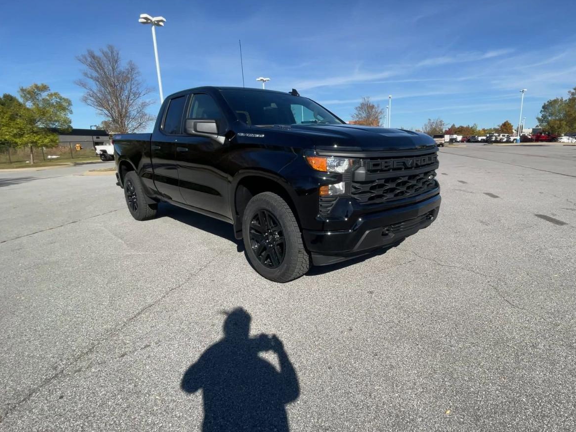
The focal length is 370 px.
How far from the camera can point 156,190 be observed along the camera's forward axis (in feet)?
18.6

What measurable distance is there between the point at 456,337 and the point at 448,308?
43 centimetres

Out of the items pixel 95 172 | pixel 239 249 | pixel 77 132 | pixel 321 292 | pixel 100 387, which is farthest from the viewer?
pixel 77 132

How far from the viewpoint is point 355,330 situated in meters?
2.70

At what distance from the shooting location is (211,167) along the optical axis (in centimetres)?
411

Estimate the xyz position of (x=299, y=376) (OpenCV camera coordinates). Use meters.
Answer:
(0.08, 0.97, 2.25)

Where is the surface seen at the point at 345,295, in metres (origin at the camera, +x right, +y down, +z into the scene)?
(0.51, 0.70, 3.26)

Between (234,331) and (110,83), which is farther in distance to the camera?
(110,83)

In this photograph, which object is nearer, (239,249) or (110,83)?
(239,249)

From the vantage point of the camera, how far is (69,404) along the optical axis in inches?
85.5

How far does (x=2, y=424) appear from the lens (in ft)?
6.75

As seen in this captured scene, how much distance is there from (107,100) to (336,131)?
24.7m

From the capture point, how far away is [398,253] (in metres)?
4.22

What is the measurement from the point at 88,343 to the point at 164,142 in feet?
9.64

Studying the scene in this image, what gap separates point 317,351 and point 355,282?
1.16m

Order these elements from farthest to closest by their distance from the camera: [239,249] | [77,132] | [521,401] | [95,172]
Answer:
[77,132], [95,172], [239,249], [521,401]

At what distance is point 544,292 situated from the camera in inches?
121

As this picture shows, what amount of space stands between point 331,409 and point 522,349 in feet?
4.48

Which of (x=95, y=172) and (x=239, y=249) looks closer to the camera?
(x=239, y=249)

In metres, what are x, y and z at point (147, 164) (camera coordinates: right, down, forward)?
(-2.02, -0.74, 5.64)

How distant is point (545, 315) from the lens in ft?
8.86

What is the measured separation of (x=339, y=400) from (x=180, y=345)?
120cm

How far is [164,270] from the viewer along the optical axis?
4152mm
